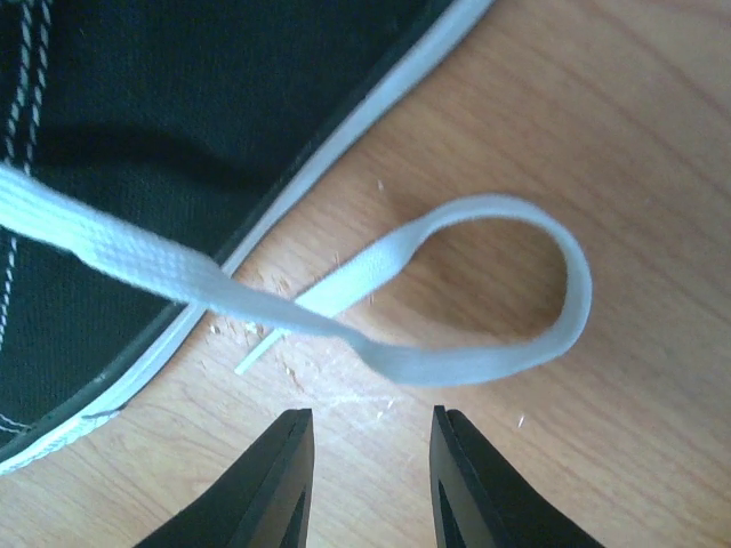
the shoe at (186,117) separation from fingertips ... 3 inches
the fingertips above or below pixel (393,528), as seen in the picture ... above
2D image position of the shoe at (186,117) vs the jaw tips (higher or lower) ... higher
